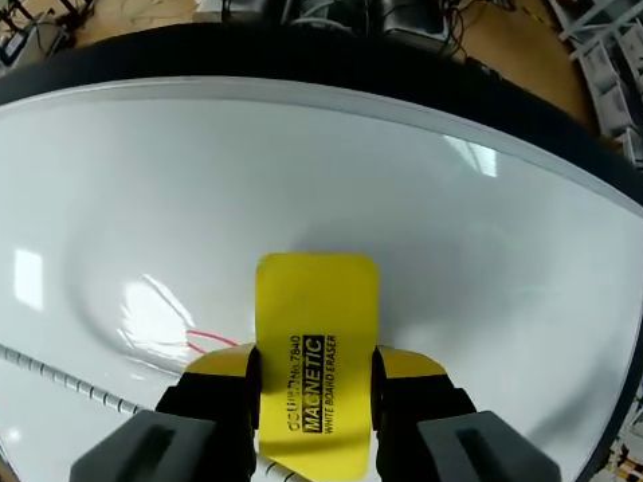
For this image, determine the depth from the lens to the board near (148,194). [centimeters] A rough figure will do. 14cm.
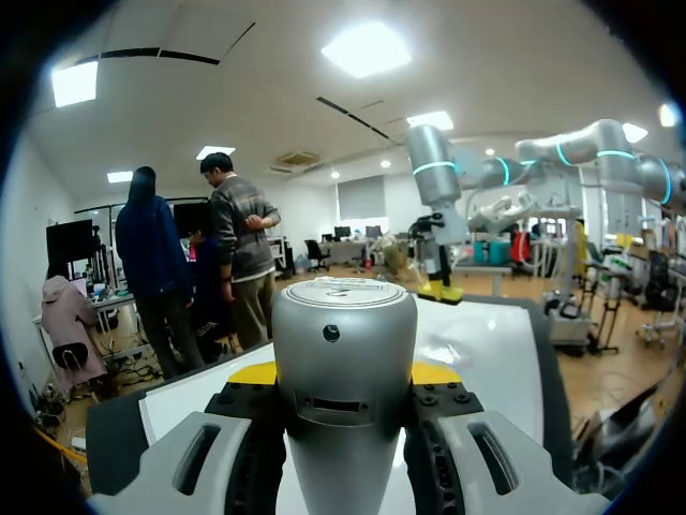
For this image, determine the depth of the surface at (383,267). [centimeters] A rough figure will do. 448cm.
